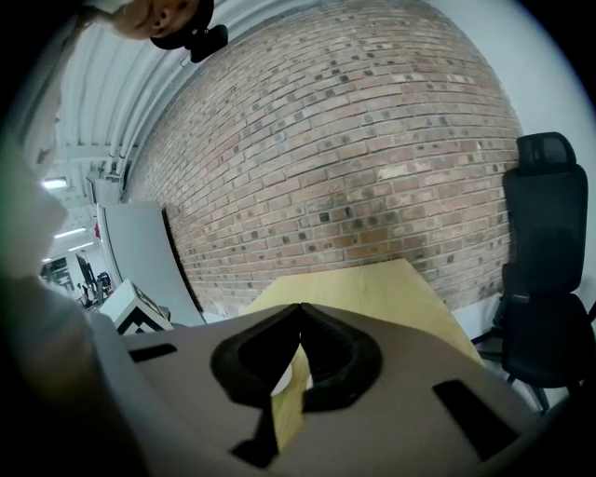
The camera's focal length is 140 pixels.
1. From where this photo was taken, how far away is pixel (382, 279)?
42 cm
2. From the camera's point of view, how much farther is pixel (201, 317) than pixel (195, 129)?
38 cm
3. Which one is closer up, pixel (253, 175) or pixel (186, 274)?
pixel (253, 175)
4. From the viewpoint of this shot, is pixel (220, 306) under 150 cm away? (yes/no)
yes
